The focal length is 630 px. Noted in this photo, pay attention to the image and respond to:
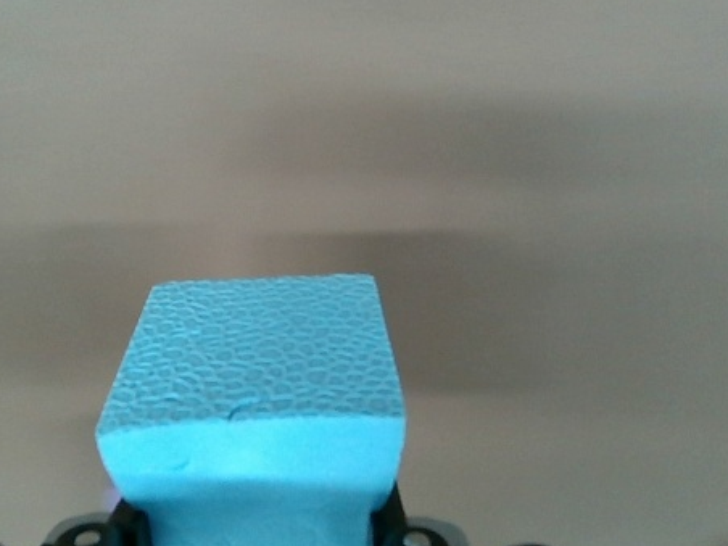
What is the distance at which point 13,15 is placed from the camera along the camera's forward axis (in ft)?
0.754

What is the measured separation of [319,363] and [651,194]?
0.706 ft

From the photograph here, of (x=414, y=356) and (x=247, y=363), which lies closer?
(x=247, y=363)

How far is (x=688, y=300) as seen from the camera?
31.1 centimetres

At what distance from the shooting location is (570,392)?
1.061 ft

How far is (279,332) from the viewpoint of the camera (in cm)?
14.2

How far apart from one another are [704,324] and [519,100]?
0.489 feet

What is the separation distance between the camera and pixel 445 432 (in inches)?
12.81

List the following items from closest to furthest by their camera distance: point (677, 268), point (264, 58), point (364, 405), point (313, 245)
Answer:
1. point (364, 405)
2. point (264, 58)
3. point (313, 245)
4. point (677, 268)

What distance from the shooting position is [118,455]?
11.4 cm

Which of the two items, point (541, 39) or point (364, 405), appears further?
point (541, 39)

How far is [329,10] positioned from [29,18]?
11.8 cm

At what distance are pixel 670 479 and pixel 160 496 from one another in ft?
1.040

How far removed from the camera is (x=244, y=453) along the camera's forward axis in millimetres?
117

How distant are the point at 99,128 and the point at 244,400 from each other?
0.178 meters

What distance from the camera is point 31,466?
1.008 feet

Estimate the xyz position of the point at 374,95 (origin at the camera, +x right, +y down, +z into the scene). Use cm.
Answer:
(0.4, -7.3, 25.8)

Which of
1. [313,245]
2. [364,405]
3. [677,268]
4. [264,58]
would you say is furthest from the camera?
[677,268]

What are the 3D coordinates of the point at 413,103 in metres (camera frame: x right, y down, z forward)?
(0.020, -0.071, 0.261)

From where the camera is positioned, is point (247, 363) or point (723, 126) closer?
point (247, 363)

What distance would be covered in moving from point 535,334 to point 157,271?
18.1 cm

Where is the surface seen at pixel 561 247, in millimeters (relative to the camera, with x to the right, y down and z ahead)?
(90, -12, 293)

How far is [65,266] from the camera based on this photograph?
270 millimetres
